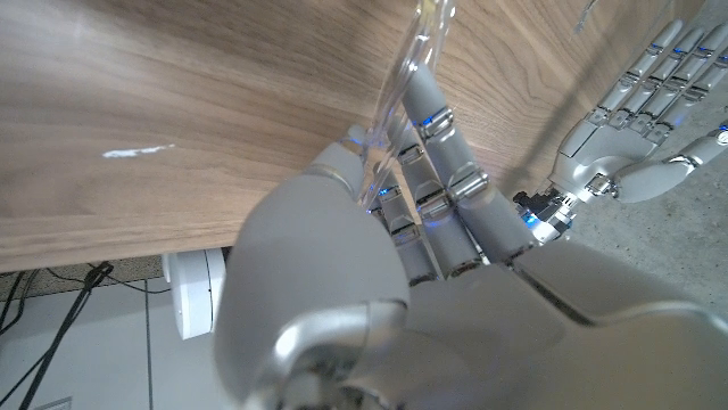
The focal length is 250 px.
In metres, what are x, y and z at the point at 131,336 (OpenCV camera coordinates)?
(-0.837, 0.391, 0.903)

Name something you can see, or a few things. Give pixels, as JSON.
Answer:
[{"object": "clear glasses", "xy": [400, 84]}]

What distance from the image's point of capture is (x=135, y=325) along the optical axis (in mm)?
934

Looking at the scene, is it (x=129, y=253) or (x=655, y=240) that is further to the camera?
(x=655, y=240)

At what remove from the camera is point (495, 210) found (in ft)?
0.31

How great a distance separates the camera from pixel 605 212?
65.5 centimetres

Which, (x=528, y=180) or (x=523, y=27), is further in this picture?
(x=528, y=180)

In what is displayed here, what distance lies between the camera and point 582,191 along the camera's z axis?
35.2 centimetres

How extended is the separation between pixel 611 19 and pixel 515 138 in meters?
0.18

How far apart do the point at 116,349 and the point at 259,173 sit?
1.13m

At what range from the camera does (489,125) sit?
1.003 feet

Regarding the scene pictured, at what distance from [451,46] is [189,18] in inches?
7.14

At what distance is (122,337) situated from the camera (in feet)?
2.92

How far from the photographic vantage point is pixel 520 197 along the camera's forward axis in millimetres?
391

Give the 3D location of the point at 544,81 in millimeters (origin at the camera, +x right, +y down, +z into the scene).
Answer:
(229, -160, 322)

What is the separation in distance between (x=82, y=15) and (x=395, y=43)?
0.16 meters

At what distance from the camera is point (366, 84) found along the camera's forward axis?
0.591 feet
